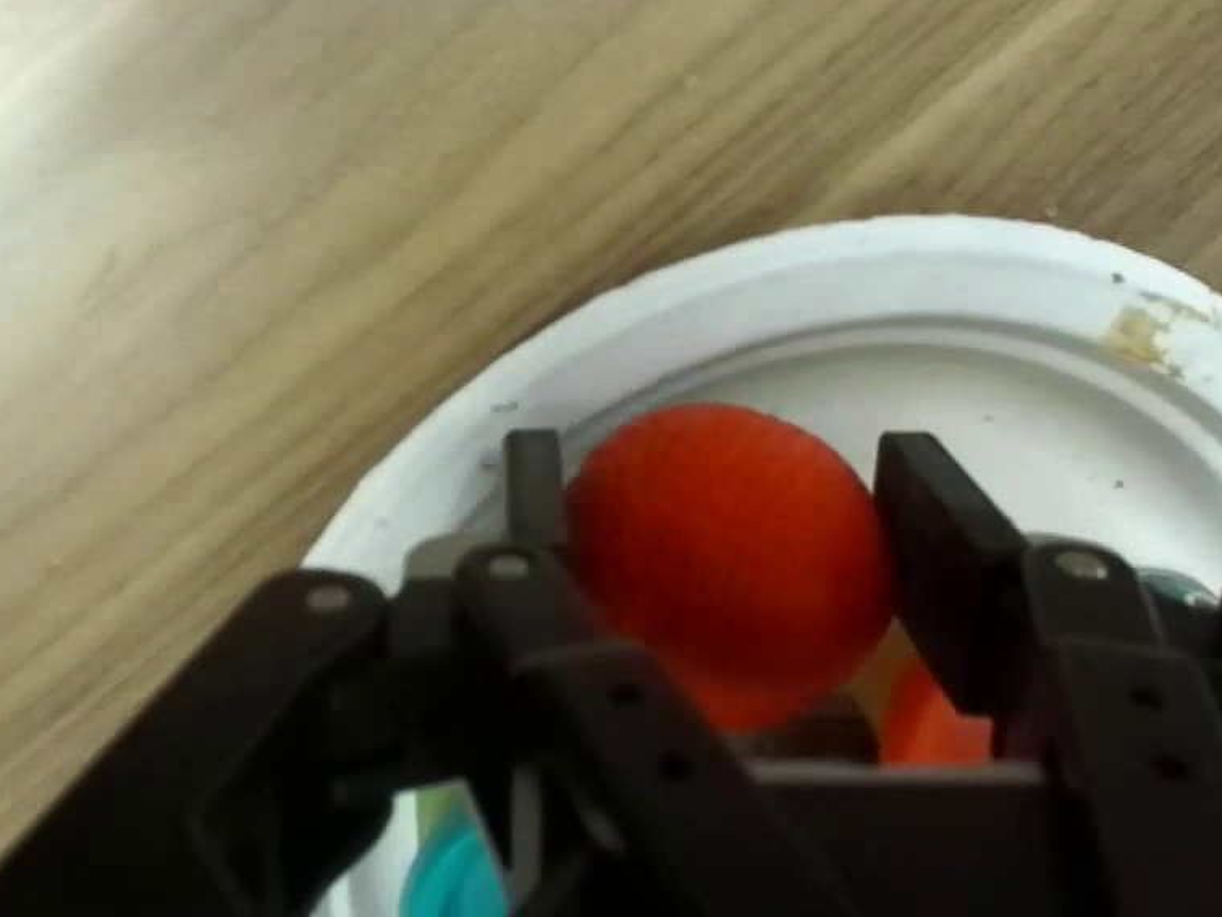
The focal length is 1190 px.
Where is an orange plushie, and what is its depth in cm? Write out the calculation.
Position in the image: (729, 562)
Edges: (614, 432), (859, 670)
Apparent span = √((859 - 614)² + (670 - 432)²) = 342 px
Physical span ≈ 4.4 cm
Depth = focal length × physical span / apparent span = 1190 × 4.4 / 342 = 15.3 cm
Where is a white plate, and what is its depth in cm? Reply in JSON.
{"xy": [923, 270], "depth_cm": 17.9}
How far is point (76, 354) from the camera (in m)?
0.19
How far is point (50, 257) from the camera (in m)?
0.19
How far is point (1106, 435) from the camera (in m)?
0.20
